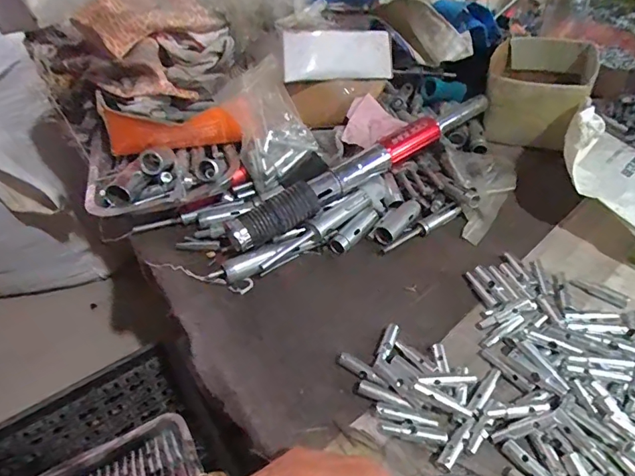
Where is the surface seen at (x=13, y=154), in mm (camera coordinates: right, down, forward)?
(-643, -176, 1001)

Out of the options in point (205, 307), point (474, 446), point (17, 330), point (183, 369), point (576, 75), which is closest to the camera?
point (474, 446)

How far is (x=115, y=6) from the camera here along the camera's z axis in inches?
21.07

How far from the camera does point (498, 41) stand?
0.689 meters

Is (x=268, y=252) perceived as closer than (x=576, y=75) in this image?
Yes

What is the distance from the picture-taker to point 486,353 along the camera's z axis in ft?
1.336

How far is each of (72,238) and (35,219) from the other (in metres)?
0.099

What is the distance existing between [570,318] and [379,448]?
225 mm

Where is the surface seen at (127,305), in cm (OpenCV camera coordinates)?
(-50.4, 18.0, 123.6)

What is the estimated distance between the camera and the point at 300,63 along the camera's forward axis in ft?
1.941

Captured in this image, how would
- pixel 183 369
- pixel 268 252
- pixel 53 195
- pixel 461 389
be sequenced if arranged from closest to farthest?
pixel 461 389 → pixel 268 252 → pixel 183 369 → pixel 53 195

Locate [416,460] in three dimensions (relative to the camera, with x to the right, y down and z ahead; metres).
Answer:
(0.076, 0.171, 0.346)

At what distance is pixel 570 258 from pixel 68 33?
2.051ft

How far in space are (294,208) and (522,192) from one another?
0.292 metres

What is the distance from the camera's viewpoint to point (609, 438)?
334 millimetres

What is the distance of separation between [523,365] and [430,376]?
0.080 metres

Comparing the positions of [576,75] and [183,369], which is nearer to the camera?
[576,75]

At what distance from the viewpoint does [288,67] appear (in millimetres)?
584

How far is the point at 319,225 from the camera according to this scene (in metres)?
0.513

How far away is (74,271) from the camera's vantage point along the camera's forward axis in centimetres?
129.8

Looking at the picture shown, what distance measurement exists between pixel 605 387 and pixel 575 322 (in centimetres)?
7.0

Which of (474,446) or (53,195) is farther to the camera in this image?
(53,195)

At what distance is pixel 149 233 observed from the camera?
1.907 ft
